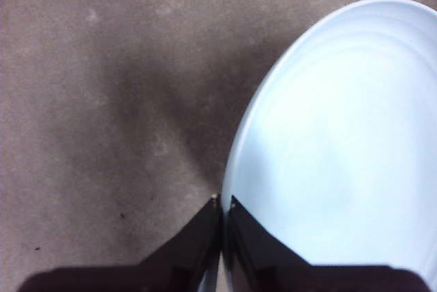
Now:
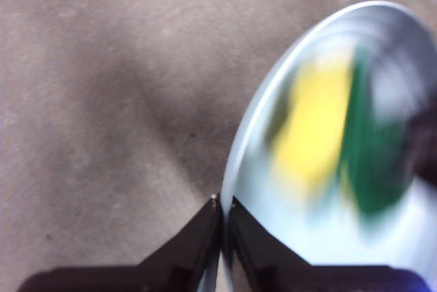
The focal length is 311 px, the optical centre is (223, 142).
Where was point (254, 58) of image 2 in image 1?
hidden
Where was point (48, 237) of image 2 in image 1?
[122, 215]
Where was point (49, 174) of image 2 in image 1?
[131, 157]
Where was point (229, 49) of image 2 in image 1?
hidden
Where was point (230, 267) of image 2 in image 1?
on the gripper
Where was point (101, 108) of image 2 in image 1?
[184, 103]
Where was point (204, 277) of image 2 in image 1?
on the gripper
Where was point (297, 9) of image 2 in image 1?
hidden
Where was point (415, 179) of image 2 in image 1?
out of view
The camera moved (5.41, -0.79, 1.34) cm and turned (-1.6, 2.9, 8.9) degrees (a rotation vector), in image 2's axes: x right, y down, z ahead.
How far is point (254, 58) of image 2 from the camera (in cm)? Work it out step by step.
Match in image 1: hidden, so can't triangulate
Depth ≈ 31.7 cm
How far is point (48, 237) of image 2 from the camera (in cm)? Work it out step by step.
Match in image 1: (122, 215)
Lens distortion: small
With the camera's turn undone = (122, 215) rotated by (1.6, -2.9, -8.9) degrees = (117, 223)
Parallax in x = 117 − 48 = 69 px
Pixels from centre = 117 − 223 = -106 px
Depth = (focal length × move right − pixels from centre × move ahead) ÷ parallax = (311 × 5.41 − (-106) × 1.34) ÷ 69 = (1682.51 − (-142.04)) ÷ 69 = 1824.55 ÷ 69 = 26.4 cm
